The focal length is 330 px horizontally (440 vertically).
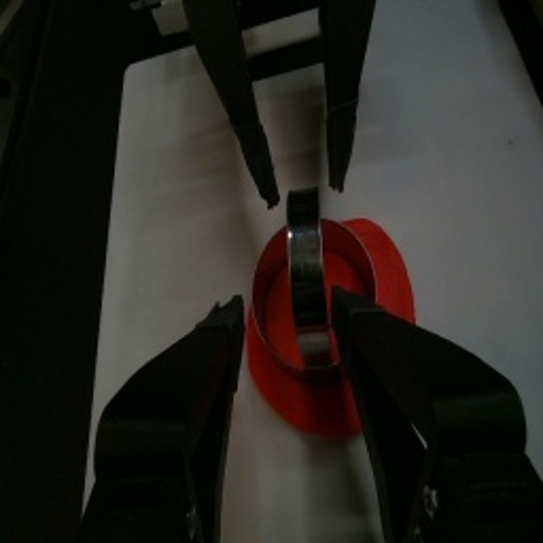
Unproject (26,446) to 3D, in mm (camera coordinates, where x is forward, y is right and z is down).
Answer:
(181, -133, 72)

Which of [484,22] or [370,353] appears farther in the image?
[484,22]

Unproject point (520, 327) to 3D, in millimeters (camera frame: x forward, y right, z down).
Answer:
(151, 115, 19)

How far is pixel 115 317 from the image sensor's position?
19.5cm

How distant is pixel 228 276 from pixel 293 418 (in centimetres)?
7.0

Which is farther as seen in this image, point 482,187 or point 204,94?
point 204,94

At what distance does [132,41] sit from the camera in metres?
0.274

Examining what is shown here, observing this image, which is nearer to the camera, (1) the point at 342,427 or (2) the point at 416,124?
(1) the point at 342,427

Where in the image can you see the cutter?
(308, 272)

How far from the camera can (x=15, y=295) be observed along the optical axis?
21.4cm

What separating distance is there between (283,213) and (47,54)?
0.833 ft

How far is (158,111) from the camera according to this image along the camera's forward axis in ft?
0.793

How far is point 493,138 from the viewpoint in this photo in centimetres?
18.2

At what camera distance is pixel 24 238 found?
0.228 meters

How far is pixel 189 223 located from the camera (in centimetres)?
20.5

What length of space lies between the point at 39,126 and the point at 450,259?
0.303 m

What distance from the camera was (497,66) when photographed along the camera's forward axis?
19.6 cm

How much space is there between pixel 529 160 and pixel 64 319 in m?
0.273
